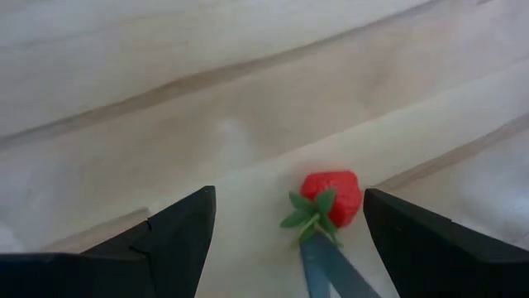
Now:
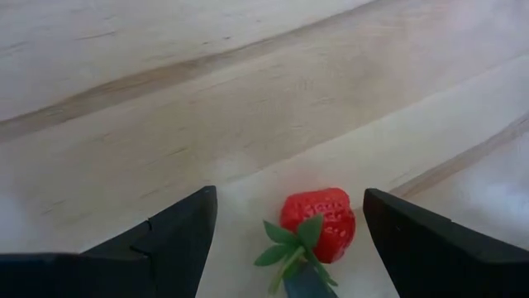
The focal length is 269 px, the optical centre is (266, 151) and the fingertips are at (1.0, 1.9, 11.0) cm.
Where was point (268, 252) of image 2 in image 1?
[291, 216]
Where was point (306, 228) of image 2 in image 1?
[322, 199]
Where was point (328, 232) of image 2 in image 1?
[340, 202]
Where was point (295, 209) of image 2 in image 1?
[314, 183]
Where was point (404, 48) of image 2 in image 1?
[409, 56]
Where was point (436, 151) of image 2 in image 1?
[435, 145]
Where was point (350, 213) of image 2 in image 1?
[358, 189]
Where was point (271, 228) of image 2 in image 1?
[294, 198]
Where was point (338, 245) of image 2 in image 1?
[348, 213]
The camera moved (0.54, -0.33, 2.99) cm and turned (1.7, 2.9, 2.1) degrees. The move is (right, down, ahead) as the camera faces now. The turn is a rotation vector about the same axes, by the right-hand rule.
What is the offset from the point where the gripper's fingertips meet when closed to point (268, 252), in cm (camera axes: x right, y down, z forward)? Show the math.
Match in image 1: (291, 216)
Lens distortion: small
Corrected for the turn = (291, 216) rotated by (-1.7, -2.9, -2.1) degrees = (280, 224)
Parallax in y = 224 - 252 = -28 px
Pixels from centre = 224 - 151 = 73 px
Depth = (focal length × move down - pixels from centre × move ahead) / parallax = (269 × (-0.33) - 73 × 2.99) / (-28) = (-88.77 - 218.27) / (-28) = -307.04 / (-28) = 11.0 cm
Right of the camera = (x - centre x) × depth / focal length = (268 - 266) × 11.0 / 269 = 0.1 cm
Down from the camera = (y - centre y) × depth / focal length = (252 - 151) × 11.0 / 269 = 4.1 cm
Offset = (right, down, depth) - fingertips = (0.1, 4.1, 11.0) - (1.0, 1.9, 11.0) = (-0.9, 2.2, 0.0) cm
Would closing now pinch that exact spot? no
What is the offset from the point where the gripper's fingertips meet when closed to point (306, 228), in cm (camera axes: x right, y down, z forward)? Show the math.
Match in image 1: (322, 199)
Lens distortion: small
Corrected for the turn = (322, 199) rotated by (-1.7, -2.9, -2.1) degrees = (310, 205)
Parallax in y = 205 - 228 = -23 px
Pixels from centre = 205 - 151 = 54 px
Depth = (focal length × move down - pixels from centre × move ahead) / parallax = (269 × (-0.33) - 54 × 2.99) / (-23) = (-88.77 - 161.46) / (-23) = -250.23 / (-23) = 10.9 cm
Right of the camera = (x - centre x) × depth / focal length = (306 - 266) × 10.9 / 269 = 1.6 cm
Down from the camera = (y - centre y) × depth / focal length = (228 - 151) × 10.9 / 269 = 3.1 cm
Offset = (right, down, depth) - fingertips = (1.6, 3.1, 10.9) - (1.0, 1.9, 11.0) = (0.6, 1.2, -0.1) cm
Would closing now pinch that exact spot? maybe
